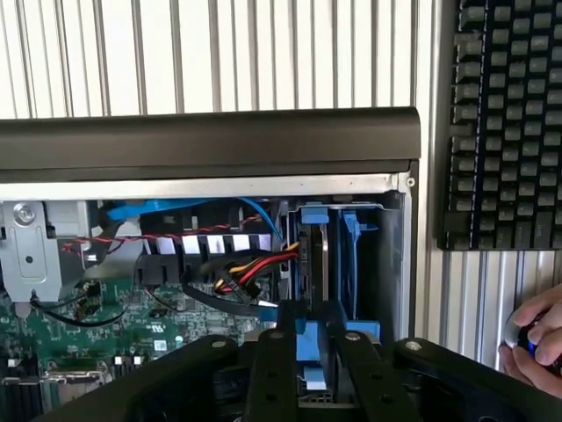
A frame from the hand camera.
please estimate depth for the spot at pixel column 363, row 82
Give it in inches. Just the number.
14.0
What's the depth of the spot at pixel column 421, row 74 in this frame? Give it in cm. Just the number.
35.1
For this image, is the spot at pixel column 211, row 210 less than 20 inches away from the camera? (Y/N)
Y
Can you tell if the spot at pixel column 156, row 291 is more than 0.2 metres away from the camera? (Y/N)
Y
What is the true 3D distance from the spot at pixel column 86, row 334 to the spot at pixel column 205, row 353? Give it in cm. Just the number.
35.4
